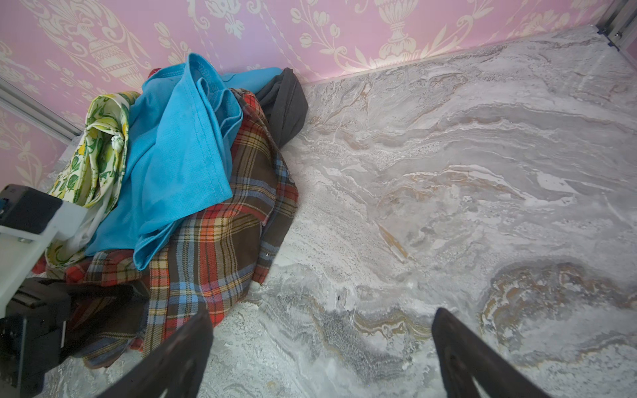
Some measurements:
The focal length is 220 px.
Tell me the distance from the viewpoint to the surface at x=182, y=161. It's 22.1 centimeters away.
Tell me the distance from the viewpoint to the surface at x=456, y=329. It's 7.1 centimeters away.
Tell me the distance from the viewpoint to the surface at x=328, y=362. It's 22.9 centimeters away.
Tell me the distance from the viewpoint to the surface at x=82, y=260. It's 25.7 centimeters away.
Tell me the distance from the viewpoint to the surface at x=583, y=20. It's 35.7 centimeters away.
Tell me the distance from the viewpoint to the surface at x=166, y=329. It's 24.6 centimeters away.
